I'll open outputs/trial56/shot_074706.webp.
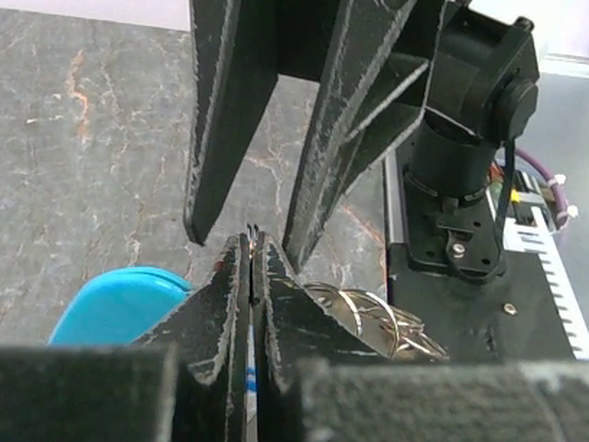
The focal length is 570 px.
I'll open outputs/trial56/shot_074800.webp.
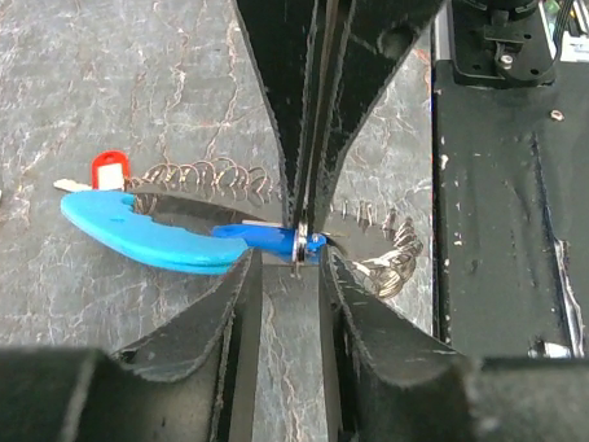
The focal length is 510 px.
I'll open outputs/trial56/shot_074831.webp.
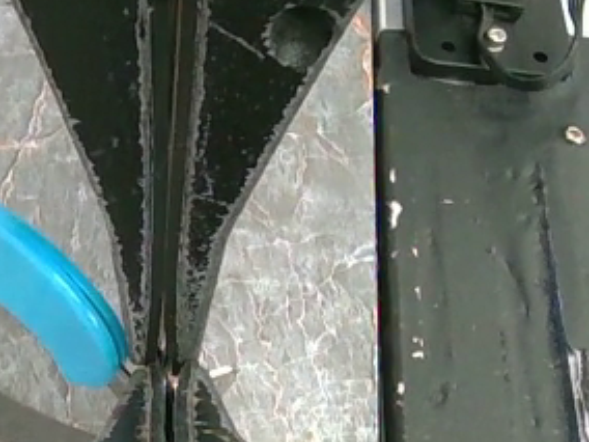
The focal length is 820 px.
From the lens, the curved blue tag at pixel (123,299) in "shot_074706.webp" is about 16.5 centimeters away.
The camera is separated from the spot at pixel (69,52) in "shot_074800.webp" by 38.0 centimeters.
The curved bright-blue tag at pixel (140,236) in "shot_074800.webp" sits 17.2 centimeters from the camera.
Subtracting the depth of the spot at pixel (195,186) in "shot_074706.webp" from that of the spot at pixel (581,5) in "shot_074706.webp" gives 50.8 centimeters.
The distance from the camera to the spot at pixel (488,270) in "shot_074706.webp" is 41.0 centimeters.
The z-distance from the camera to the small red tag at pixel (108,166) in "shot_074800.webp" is 31.1 centimeters.
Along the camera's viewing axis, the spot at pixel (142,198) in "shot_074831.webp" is 11.5 centimeters out.
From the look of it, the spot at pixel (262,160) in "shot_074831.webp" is 11.1 centimeters from the camera.
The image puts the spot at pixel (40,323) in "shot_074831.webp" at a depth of 14.9 centimeters.
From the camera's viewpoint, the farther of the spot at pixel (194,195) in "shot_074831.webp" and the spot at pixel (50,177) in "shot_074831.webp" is the spot at pixel (50,177) in "shot_074831.webp".
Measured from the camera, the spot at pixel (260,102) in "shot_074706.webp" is 19.5 centimeters away.
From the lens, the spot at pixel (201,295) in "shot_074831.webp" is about 13.2 centimeters away.
